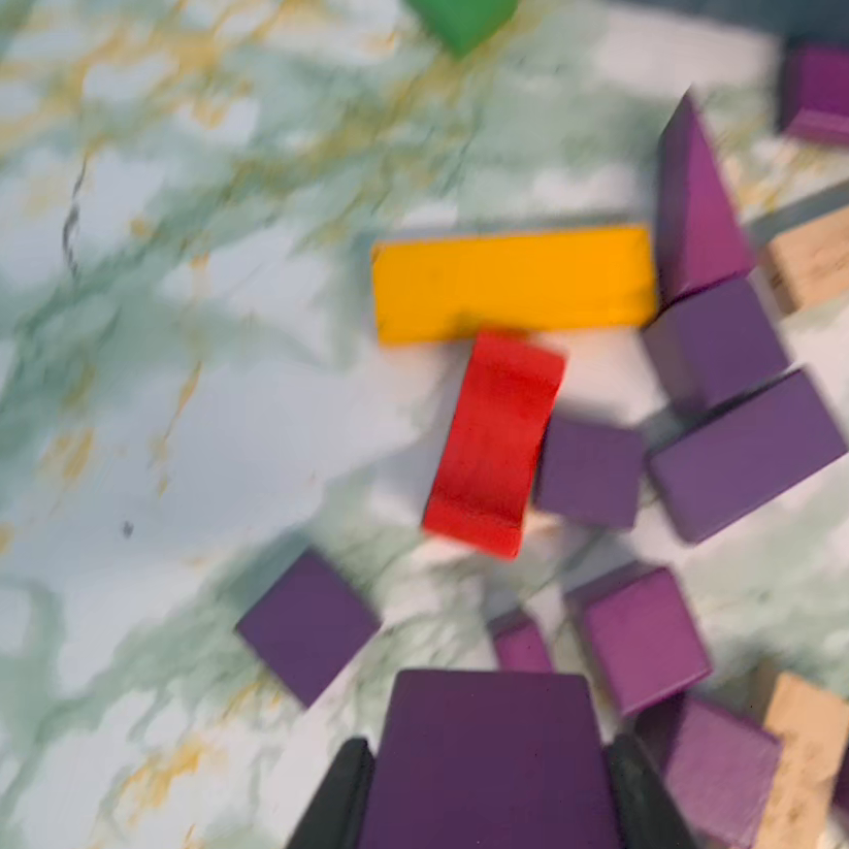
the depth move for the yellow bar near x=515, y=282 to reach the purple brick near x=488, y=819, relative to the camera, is closer
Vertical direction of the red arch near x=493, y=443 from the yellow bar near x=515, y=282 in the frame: down
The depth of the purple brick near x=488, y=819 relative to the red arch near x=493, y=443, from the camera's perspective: closer.
